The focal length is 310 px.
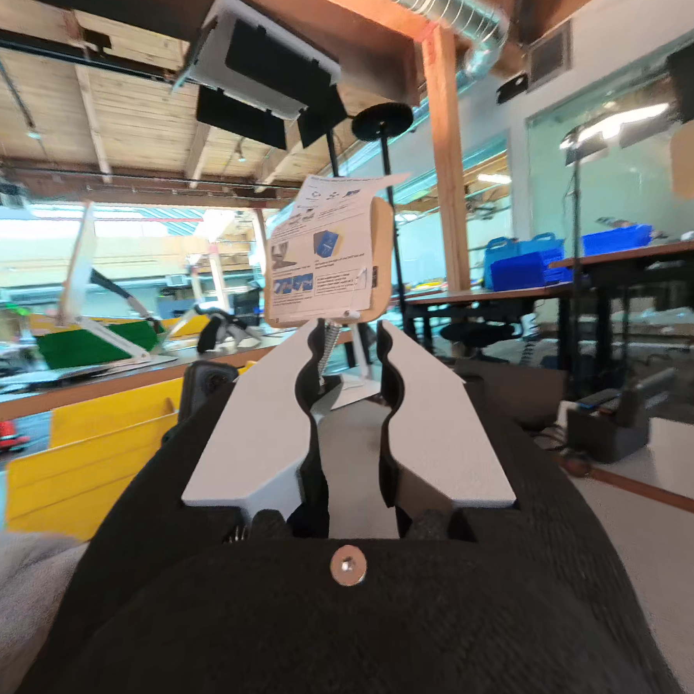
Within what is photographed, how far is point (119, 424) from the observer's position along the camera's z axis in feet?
1.544

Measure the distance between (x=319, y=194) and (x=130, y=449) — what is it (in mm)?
708

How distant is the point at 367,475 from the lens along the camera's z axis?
350 mm

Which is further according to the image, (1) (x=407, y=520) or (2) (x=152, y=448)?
(2) (x=152, y=448)

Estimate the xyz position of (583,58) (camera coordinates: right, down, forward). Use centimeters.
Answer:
(214.8, -260.7, 281.3)

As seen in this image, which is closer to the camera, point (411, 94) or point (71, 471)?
point (71, 471)

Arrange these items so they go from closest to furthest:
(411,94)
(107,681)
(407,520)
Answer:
1. (107,681)
2. (407,520)
3. (411,94)

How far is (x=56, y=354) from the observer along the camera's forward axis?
2.890 feet

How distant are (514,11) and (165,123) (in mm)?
4265

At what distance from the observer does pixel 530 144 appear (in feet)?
11.137

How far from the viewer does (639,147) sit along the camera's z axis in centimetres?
269.4

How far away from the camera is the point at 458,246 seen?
279.7 centimetres

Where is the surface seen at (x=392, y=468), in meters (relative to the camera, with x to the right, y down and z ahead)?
(0.011, 0.028, 0.071)

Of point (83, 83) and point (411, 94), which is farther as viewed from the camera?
point (83, 83)

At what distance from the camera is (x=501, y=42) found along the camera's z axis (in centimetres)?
247.5

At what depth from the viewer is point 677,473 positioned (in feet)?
0.921

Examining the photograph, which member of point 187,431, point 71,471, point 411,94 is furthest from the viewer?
point 411,94

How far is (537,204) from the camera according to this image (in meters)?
3.443

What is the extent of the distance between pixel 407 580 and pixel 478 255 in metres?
5.552

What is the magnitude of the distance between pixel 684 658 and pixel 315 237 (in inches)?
26.49

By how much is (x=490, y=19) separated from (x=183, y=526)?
347.8 cm

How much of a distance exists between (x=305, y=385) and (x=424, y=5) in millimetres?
3011

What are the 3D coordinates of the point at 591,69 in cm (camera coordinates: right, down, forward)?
(220.1, -248.6, 278.6)
